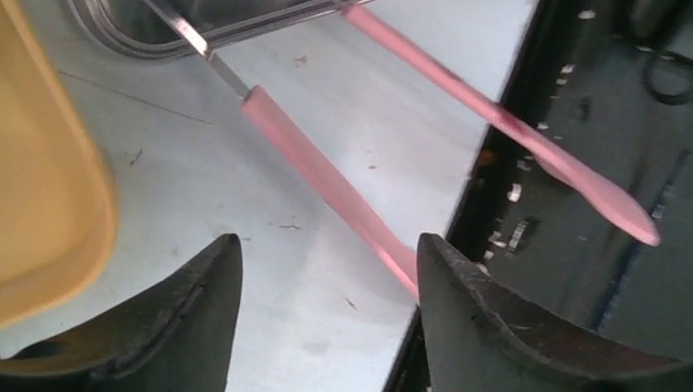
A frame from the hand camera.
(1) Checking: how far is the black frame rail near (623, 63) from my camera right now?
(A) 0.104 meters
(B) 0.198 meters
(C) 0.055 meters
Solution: (B)
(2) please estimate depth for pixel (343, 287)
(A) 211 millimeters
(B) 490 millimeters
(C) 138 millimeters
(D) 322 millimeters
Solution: (A)
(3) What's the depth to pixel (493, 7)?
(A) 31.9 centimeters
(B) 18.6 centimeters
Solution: (B)
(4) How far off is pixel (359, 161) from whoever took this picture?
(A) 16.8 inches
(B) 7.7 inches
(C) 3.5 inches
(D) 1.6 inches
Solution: (B)
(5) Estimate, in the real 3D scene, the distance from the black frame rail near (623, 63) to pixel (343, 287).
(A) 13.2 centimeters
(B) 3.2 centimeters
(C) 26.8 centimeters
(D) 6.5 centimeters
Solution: (A)
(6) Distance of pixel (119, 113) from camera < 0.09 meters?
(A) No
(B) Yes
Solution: (A)
